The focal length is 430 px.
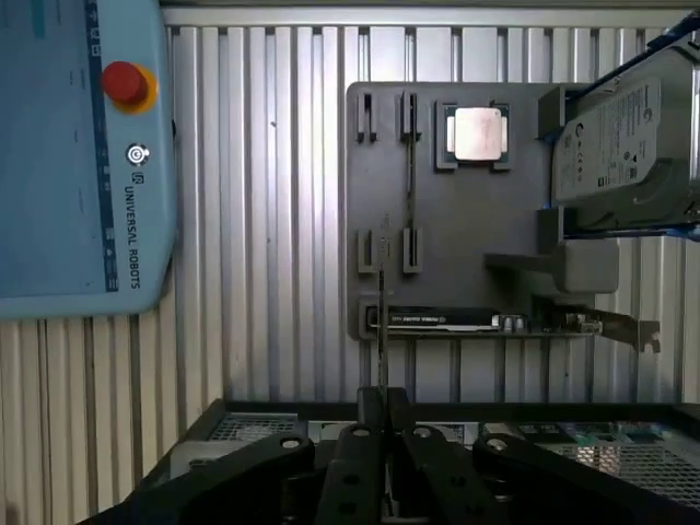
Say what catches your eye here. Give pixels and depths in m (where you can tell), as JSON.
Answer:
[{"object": "hard drive", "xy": [623, 142], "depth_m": 0.267}, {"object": "ram", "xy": [380, 327]}, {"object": "red stop button", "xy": [124, 81], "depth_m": 0.307}, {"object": "expansion card", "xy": [459, 319], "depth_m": 0.294}, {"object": "tray", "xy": [459, 219], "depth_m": 0.362}, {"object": "bench", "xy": [273, 219], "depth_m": 0.371}]

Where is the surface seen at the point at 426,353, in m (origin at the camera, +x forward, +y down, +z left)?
(0.378, 0.076, -0.067)

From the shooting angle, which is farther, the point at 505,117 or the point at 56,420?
the point at 56,420

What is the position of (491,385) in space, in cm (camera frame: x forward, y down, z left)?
(37.9, 10.4, -12.6)

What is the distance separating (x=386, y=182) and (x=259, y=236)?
0.117 meters

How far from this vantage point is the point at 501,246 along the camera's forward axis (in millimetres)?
364

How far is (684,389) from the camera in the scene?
382mm

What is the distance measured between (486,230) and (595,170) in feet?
0.309

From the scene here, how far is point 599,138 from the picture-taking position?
0.291m

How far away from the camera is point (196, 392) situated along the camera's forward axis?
37.3 centimetres

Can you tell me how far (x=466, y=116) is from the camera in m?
0.347

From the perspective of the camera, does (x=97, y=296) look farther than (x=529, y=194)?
No

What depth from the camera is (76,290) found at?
13.31 inches

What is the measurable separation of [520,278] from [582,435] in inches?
5.21

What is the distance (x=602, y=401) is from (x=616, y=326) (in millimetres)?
147

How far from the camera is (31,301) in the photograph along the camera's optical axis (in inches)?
13.23

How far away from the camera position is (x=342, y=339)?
1.231ft
